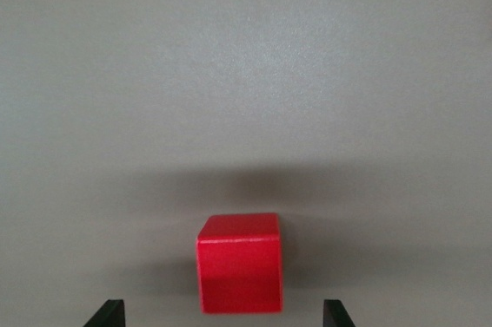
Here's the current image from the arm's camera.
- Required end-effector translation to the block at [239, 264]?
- The fingertips will meet the block at [239, 264] after a gripper-frame move of 0.3 inches right, 0.4 inches up and 1.3 inches forward.
